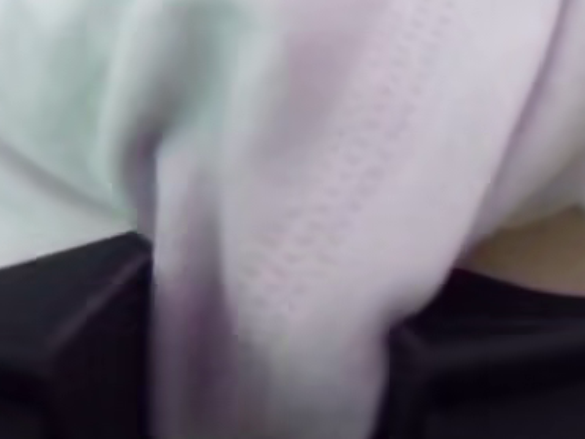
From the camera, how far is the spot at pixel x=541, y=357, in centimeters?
4.6 cm
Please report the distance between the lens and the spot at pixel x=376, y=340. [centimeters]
6.8 cm
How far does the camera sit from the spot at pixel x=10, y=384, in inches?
1.6 in
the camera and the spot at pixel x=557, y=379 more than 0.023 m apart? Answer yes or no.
yes
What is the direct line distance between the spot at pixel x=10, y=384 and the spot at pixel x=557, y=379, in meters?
0.049 m
